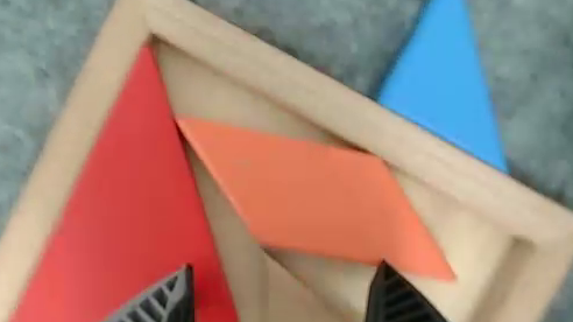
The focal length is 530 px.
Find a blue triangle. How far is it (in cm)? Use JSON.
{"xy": [443, 58], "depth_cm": 10.7}
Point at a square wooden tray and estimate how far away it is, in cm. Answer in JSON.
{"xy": [262, 53], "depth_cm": 10.7}
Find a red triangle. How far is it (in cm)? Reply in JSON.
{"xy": [112, 252], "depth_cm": 11.6}
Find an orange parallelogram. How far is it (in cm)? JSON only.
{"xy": [309, 198], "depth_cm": 11.1}
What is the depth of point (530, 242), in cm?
11.6
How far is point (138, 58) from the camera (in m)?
0.109
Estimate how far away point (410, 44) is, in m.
0.107
